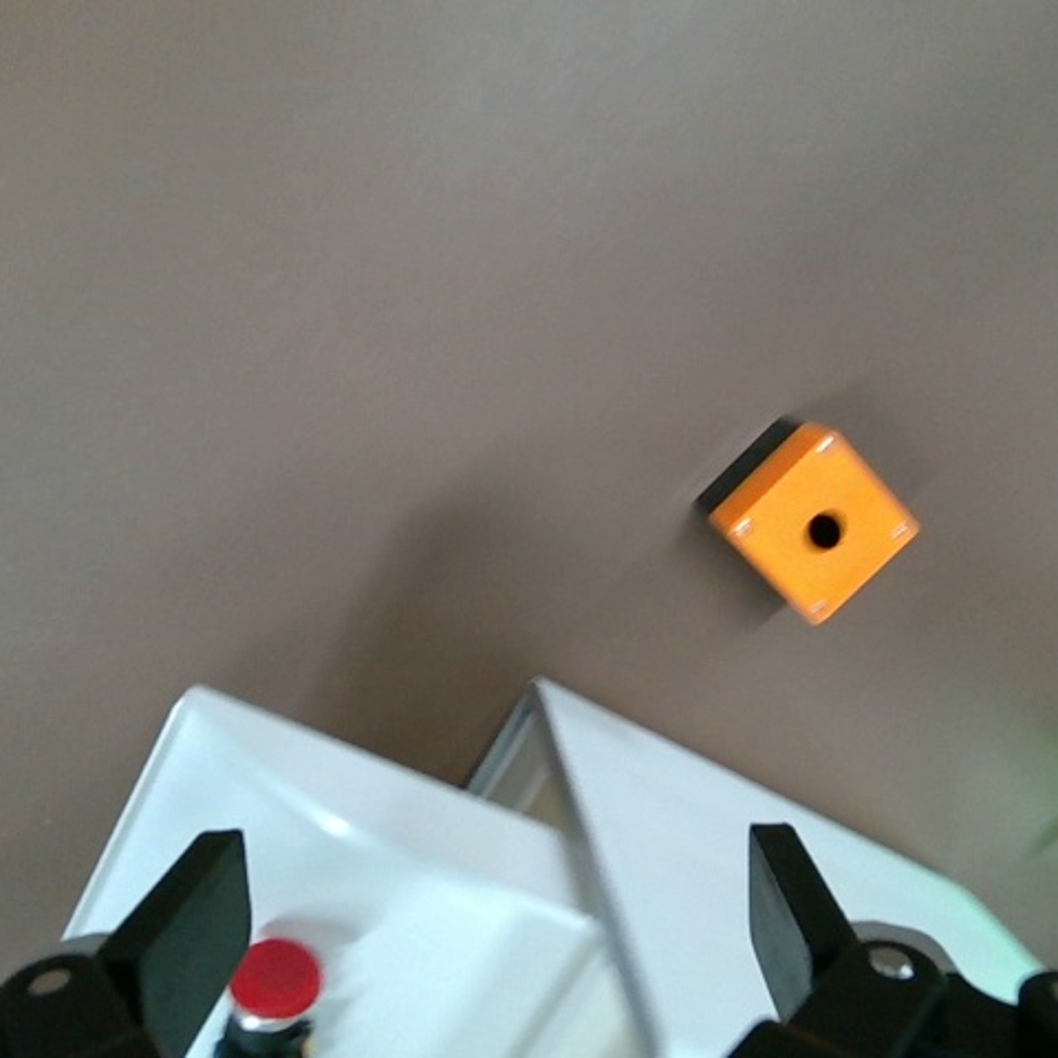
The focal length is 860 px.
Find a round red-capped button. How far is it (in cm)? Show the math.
Location: (276, 981)
Edge pixels: (260, 1016), (297, 943)
Size in pixels = √((297 − 260)² + (1016 − 943)²) = 82 px
Actual size ≈ 3.1 cm
Depth = focal length × actual size / size in pixels = 860 × 3.1 / 82 = 32.5 cm
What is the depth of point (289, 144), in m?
0.415
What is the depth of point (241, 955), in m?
0.146
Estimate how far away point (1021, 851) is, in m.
0.599
